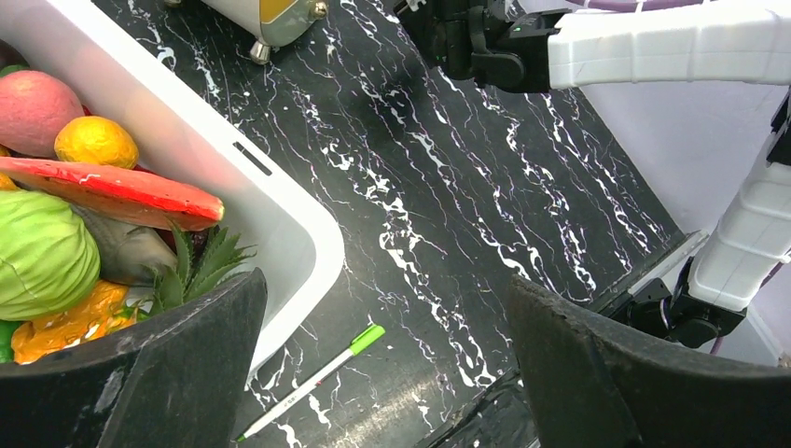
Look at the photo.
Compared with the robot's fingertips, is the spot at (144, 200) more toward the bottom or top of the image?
top

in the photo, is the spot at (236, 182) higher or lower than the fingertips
higher

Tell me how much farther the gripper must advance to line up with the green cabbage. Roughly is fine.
8 centimetres

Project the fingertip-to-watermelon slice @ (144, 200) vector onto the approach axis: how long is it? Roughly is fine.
13 centimetres

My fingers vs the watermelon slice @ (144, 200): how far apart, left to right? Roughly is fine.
left by 18 centimetres

